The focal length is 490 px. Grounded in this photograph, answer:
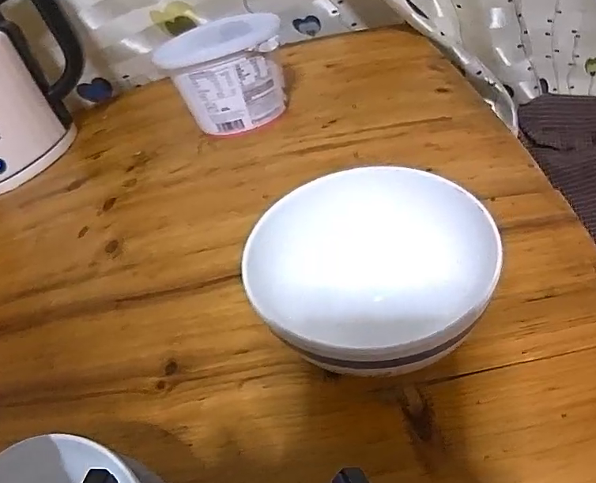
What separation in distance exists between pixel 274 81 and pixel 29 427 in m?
0.34

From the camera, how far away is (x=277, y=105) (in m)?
0.43

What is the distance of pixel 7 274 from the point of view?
36.8cm

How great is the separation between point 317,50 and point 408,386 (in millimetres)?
459

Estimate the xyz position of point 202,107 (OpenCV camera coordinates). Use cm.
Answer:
(-8.0, -12.2, 41.6)

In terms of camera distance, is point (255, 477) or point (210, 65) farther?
point (210, 65)

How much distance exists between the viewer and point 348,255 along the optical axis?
0.793 feet

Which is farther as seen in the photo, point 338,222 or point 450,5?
point 450,5

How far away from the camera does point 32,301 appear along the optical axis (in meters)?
0.33

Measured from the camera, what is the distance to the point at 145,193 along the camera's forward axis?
39.9 centimetres

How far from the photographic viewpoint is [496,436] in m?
0.19

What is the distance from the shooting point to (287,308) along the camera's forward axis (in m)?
0.21

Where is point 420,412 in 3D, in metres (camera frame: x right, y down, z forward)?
(0.058, 0.075, 0.206)

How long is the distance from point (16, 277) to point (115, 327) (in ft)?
0.47

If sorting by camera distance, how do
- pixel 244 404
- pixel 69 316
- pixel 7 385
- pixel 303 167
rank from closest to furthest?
pixel 244 404, pixel 7 385, pixel 69 316, pixel 303 167

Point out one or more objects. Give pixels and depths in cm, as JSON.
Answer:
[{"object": "blue-banded white bowl", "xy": [369, 268], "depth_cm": 24.1}]

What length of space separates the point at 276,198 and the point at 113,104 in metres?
0.37

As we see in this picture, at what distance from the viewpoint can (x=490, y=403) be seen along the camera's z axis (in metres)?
0.20
